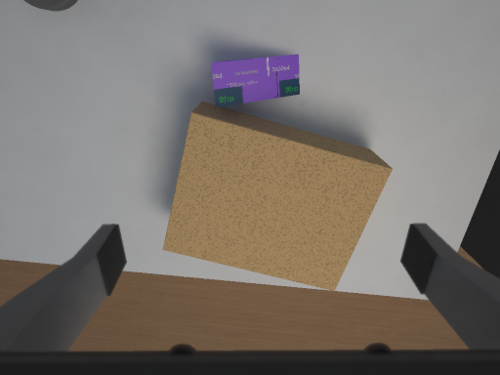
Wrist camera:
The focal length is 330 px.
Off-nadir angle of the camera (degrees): 23
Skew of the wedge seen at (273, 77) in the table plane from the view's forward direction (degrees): 83
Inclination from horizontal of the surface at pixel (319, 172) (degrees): 0
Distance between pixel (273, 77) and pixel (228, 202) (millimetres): 175
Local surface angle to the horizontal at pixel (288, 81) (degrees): 28
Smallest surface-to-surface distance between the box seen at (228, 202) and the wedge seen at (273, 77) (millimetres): 8
